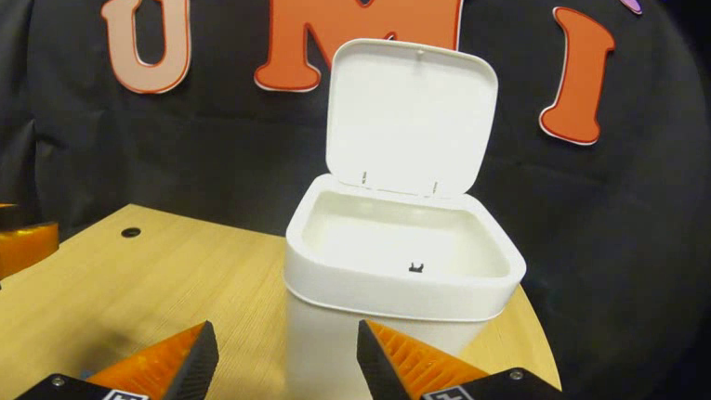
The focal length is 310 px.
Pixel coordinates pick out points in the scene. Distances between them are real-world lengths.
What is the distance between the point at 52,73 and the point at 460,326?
91.4 cm

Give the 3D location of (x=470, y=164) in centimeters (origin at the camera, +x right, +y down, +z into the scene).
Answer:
(13.9, -4.6, 33.3)

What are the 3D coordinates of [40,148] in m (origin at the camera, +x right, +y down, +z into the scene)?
(-0.778, -0.157, 0.418)

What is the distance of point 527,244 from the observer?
1.844ft

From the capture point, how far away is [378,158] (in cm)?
33.9

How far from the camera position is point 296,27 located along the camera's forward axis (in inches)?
15.89

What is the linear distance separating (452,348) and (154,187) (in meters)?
0.71

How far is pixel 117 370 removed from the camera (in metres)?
0.07

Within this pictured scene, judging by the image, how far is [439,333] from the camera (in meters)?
0.20

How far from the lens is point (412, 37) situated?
1.301ft

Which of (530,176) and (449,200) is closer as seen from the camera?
(449,200)

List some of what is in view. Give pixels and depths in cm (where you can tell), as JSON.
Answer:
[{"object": "light wooden table", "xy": [167, 277], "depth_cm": 43.0}, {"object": "white desktop garbage bin", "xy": [330, 335]}]

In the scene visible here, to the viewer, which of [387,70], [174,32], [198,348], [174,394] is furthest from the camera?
[174,32]

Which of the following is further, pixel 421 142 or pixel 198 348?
pixel 421 142

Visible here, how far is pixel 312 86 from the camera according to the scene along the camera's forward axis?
1.511 feet

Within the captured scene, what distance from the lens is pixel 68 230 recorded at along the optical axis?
51.4cm

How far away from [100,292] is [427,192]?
21.57 inches

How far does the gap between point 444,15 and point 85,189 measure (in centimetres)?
92.5
